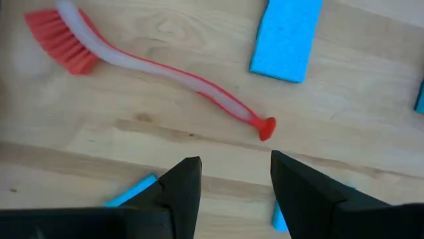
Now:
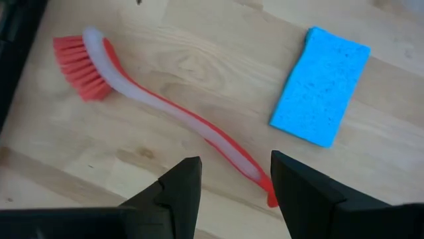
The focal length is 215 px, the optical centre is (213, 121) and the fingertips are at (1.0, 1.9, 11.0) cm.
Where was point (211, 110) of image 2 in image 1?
[197, 66]
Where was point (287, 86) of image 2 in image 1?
[260, 34]
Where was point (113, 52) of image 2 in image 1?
[91, 22]
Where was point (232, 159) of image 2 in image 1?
[225, 105]
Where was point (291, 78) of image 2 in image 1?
[262, 25]
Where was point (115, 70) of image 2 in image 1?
[98, 39]
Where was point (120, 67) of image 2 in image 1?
[102, 37]
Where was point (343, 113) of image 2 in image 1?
[310, 49]
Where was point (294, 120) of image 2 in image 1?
[270, 63]
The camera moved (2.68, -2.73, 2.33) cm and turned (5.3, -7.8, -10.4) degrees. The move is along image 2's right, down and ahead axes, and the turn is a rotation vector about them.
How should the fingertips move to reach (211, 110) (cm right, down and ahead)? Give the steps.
In image 1: (197, 66)
Lens distortion: small
Without the rotation = (197, 66) rotated by (-5.3, 7.8, 10.4) degrees = (234, 87)
Shift in x = 234 - 211 = 23 px
Pixels from centre = 234 - 213 = 21 px
Depth = (focal length * move right - pixels from centre * move ahead) / shift = (215 * 2.68 - 21 * 2.33) / 23 = (576.2 - 48.93) / 23 = 527.27 / 23 = 22.9 cm
Right of the camera = (x - centre x) * depth / focal length = (211 - 213) * 22.9 / 215 = -0.2 cm
Down from the camera = (y - centre y) * depth / focal length = (110 - 121) * 22.9 / 215 = -1.2 cm
Offset = (right, down, depth) - fingertips = (-0.2, -1.2, 22.9) - (1.0, 1.9, 11.0) = (-1.2, -3.1, 11.9) cm
Would closing now pinch that exact spot? no
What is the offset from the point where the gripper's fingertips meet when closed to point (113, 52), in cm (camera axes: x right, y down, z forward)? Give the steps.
In image 1: (91, 22)
Lens distortion: small
Without the rotation = (91, 22) rotated by (-5.3, 7.8, 10.4) degrees = (147, 34)
Shift in x = 147 - 113 = 34 px
Pixels from centre = 147 - 213 = -66 px
Depth = (focal length * move right - pixels from centre * move ahead) / shift = (215 * 2.68 - (-66) * 2.33) / 34 = (576.2 - (-153.78)) / 34 = 729.98 / 34 = 21.5 cm
Right of the camera = (x - centre x) * depth / focal length = (113 - 213) * 21.5 / 215 = -10.0 cm
Down from the camera = (y - centre y) * depth / focal length = (52 - 121) * 21.5 / 215 = -6.9 cm
Offset = (right, down, depth) - fingertips = (-10.0, -6.9, 21.5) - (1.0, 1.9, 11.0) = (-11.0, -8.8, 10.5) cm
Would closing now pinch that exact spot? no
